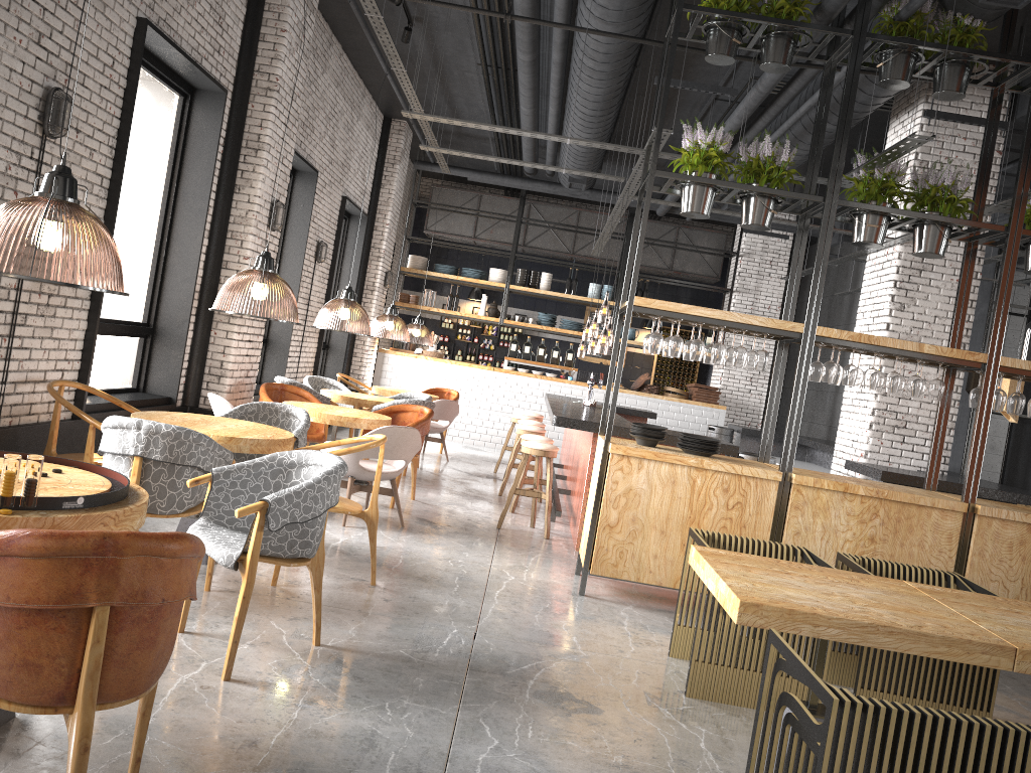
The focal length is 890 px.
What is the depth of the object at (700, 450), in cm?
620.1
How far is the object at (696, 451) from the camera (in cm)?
620.2
